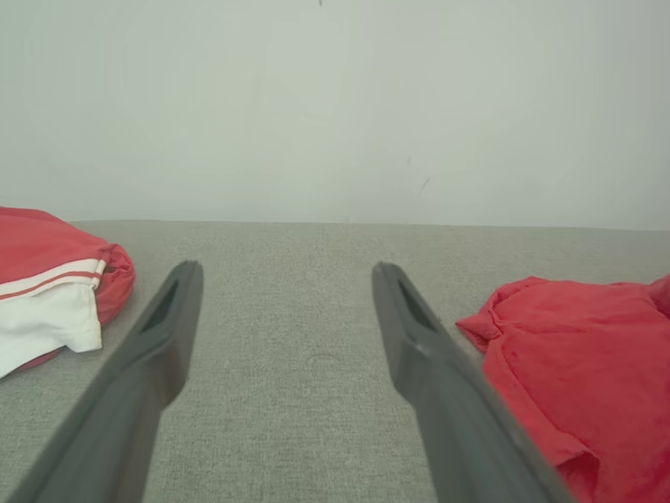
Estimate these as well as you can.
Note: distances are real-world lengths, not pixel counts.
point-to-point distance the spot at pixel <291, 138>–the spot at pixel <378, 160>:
136 mm
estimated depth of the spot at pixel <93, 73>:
543 mm
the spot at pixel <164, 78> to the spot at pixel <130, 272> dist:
388 mm
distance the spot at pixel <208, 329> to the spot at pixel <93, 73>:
460 mm
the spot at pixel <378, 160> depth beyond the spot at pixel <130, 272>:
375 mm
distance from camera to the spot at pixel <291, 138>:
625 mm
